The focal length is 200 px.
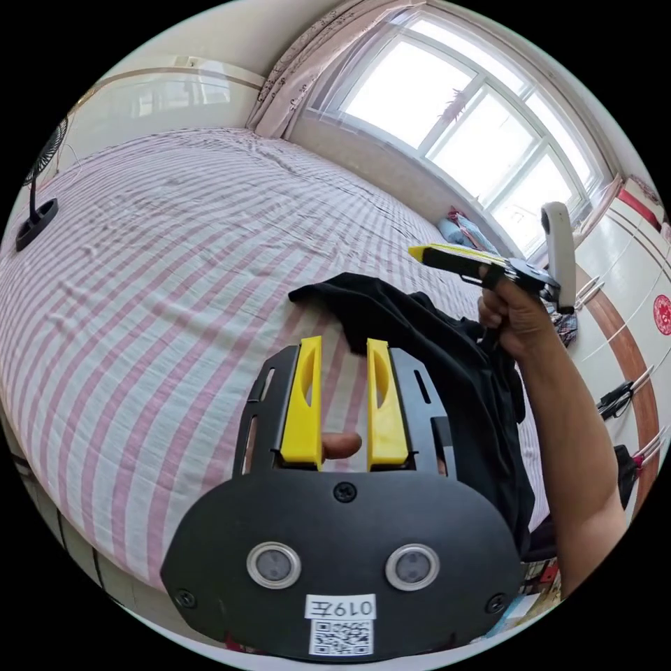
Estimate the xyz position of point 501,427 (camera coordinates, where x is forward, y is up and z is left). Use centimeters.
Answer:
(33.8, -20.3, -38.0)

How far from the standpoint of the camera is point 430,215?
166.6cm

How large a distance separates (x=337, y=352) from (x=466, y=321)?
49.0cm

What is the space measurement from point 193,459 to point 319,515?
0.551 feet

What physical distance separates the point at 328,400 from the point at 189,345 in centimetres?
17.9

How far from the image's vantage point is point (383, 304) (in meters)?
0.333

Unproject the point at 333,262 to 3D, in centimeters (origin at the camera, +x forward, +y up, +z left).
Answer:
(41.7, 17.3, 1.3)

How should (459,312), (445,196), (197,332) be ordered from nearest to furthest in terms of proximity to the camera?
(197,332)
(459,312)
(445,196)

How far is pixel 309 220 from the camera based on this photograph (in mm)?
486

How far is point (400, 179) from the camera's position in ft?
4.872

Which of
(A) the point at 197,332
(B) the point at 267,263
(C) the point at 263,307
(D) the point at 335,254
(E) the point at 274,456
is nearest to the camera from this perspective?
(E) the point at 274,456

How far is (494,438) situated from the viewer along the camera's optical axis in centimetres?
30.0

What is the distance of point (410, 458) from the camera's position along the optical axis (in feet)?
0.202

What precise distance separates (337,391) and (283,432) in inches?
7.31

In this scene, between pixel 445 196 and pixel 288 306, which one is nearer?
pixel 288 306

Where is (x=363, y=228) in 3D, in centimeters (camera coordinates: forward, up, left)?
(63.0, 39.4, -8.8)

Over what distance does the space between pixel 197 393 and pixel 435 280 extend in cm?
75.0

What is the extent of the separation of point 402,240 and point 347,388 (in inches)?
29.09

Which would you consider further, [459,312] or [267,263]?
[459,312]

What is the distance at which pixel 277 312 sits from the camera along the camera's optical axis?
0.272 meters

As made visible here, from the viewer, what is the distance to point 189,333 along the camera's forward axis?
19.5 cm

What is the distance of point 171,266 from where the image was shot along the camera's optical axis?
218 millimetres
